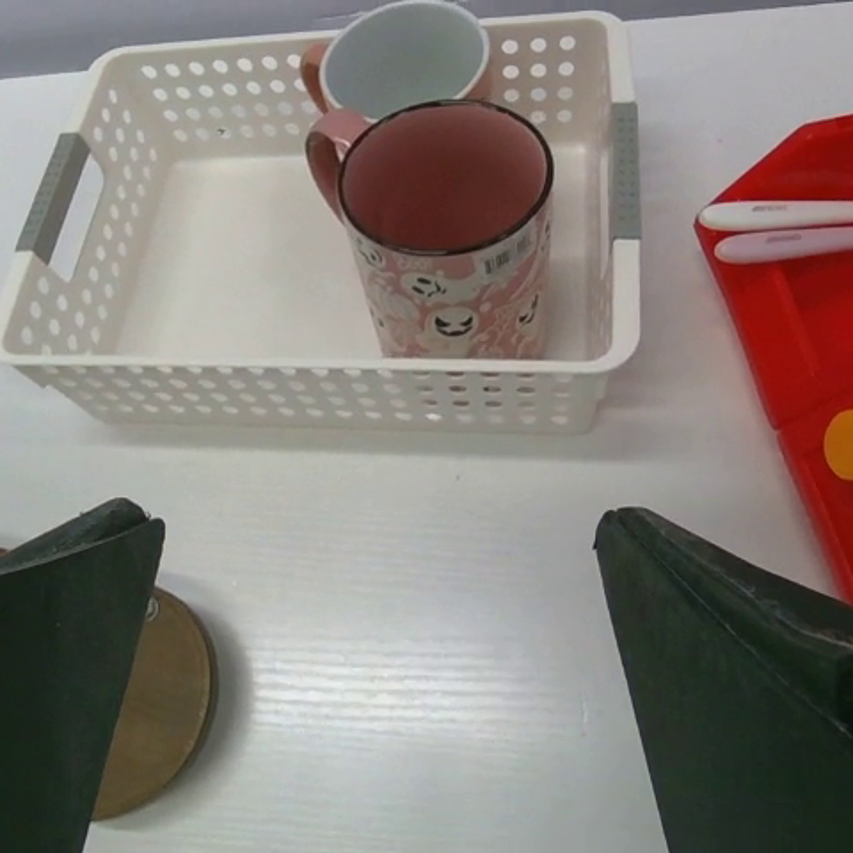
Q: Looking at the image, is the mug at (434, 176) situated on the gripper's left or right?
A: right
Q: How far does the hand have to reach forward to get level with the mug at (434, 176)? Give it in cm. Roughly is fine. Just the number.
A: 19
